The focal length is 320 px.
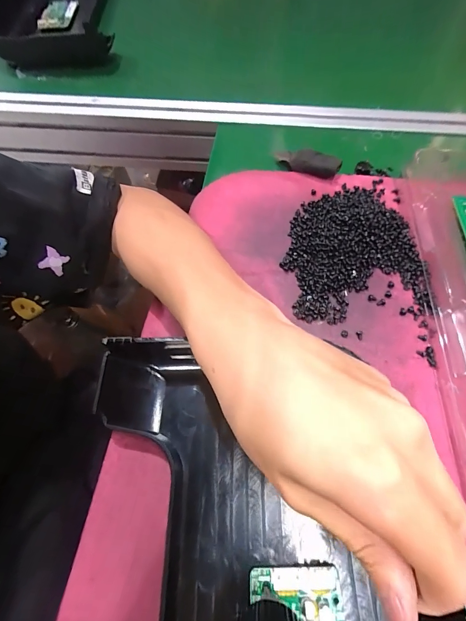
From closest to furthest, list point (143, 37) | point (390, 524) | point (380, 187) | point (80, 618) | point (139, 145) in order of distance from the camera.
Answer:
point (390, 524)
point (80, 618)
point (380, 187)
point (139, 145)
point (143, 37)

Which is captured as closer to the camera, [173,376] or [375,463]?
[375,463]

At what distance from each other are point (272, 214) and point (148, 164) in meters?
0.261

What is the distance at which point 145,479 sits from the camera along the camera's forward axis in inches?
8.46

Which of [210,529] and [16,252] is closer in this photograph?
[210,529]

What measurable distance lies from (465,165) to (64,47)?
56.5cm

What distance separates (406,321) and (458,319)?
3.5 centimetres

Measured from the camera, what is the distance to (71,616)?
193mm

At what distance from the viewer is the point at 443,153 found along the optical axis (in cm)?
31.0

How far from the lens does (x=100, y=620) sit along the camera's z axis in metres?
0.191

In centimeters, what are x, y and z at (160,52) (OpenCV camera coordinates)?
(-22.1, -79.6, 91.9)

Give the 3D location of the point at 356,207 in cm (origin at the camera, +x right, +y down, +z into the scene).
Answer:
(11.3, -9.5, 27.6)

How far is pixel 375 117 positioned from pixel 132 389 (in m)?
0.396

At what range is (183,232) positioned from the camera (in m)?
0.233

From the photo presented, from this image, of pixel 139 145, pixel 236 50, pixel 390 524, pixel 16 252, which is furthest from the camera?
pixel 236 50

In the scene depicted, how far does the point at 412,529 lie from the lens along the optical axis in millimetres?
107

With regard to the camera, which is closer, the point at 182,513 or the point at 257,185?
the point at 182,513

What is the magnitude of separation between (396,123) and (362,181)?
0.408ft

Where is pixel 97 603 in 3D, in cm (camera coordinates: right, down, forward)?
(-7.3, 15.7, 19.4)

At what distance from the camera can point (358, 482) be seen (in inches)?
4.34

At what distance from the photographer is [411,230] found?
265mm

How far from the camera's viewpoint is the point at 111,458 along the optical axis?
22.1 centimetres

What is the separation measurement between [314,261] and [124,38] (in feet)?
3.723
